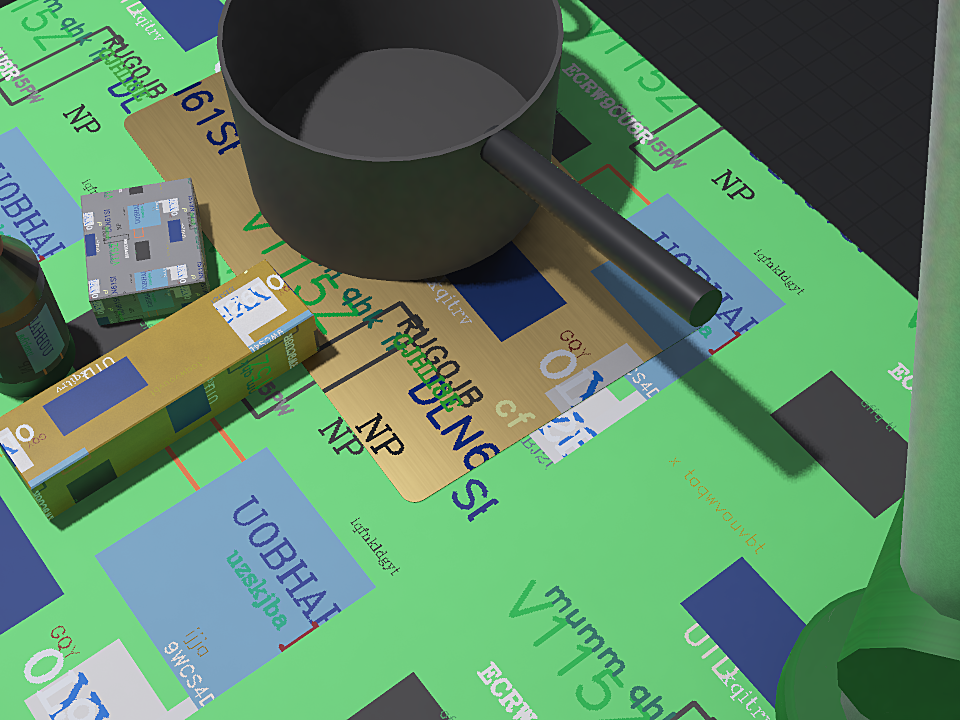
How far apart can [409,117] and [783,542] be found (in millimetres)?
369

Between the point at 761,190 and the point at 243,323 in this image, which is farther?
the point at 761,190

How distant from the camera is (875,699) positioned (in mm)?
594

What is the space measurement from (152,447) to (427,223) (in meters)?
0.201

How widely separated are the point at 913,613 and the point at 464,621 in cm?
27.1

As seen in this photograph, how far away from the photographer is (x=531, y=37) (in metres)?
0.899

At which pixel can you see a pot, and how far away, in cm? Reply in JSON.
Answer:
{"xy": [410, 108], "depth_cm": 94.4}

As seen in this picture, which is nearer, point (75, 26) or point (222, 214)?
point (222, 214)

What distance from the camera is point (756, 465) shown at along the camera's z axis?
0.807m

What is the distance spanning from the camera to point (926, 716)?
58.4 cm

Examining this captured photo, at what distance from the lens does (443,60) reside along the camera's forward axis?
0.967 meters

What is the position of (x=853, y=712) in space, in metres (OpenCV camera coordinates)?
(0.177, 0.167, 0.682)

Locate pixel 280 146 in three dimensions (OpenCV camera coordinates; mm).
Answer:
(-110, -118, 795)

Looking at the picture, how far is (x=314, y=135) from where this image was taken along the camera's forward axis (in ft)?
3.058

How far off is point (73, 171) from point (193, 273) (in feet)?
0.460

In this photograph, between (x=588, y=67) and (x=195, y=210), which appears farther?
(x=588, y=67)

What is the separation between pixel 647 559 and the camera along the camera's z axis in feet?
2.548

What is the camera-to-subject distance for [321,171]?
0.794m
